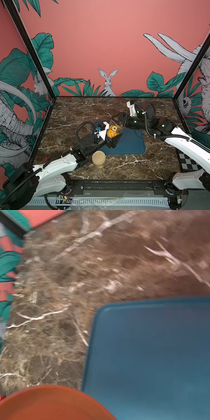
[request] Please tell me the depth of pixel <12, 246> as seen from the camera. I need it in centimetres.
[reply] That's 70.1 cm.
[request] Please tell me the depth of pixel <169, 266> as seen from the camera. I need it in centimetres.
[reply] That's 41.8 cm.
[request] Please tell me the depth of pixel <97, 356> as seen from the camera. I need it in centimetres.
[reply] That's 41.8 cm.
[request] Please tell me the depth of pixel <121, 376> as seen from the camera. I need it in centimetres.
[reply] That's 38.3 cm.
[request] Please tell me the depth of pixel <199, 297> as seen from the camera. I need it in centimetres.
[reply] That's 37.5 cm.
